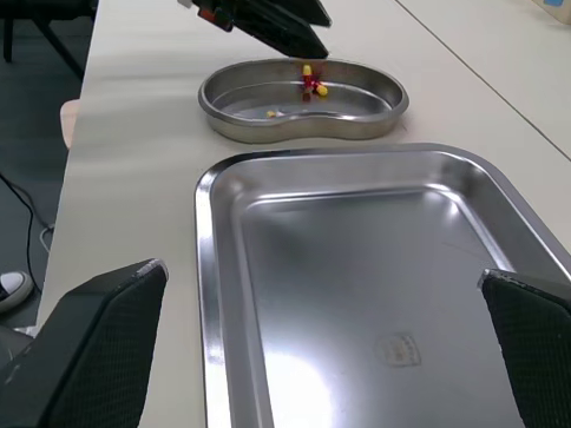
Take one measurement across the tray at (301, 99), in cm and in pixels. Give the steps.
Actual span: about 17.3 cm
Edge pixels: (200, 103), (407, 95)
Span in the image = sqrt((407 - 200)^2 + (103 - 95)^2) = 207 px
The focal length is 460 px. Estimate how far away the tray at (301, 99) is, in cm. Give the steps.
Depth = focal length * actual span / span in the image = 460 * 17.3 / 207 = 38.4 cm
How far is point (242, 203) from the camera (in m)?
0.309
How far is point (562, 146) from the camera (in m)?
0.385
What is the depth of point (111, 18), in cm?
53.9
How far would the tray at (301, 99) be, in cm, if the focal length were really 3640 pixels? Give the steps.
Depth = focal length * actual span / span in the image = 3640 * 17.3 / 207 = 304.2 cm
